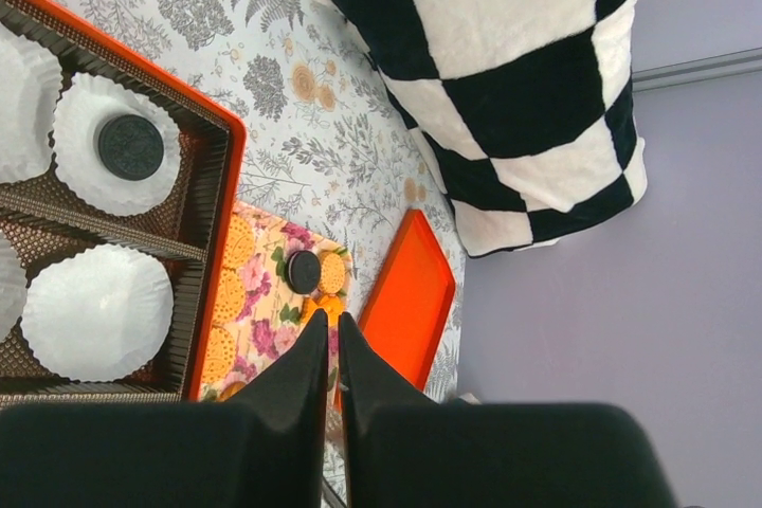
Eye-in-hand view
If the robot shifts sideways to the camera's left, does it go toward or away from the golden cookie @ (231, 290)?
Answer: Toward.
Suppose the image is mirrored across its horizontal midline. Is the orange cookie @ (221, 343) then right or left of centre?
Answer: Left.
